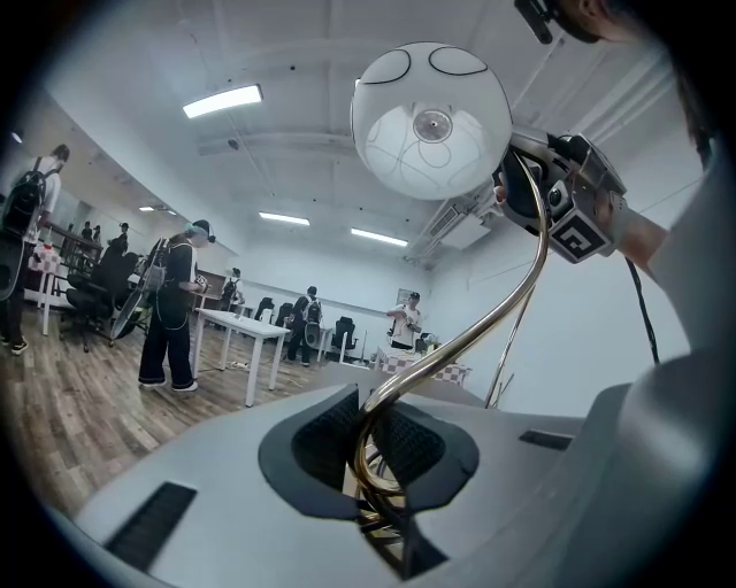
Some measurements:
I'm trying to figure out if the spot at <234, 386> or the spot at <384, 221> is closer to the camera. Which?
The spot at <234, 386>
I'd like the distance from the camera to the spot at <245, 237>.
436 cm
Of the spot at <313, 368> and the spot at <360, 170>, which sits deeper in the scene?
The spot at <313, 368>
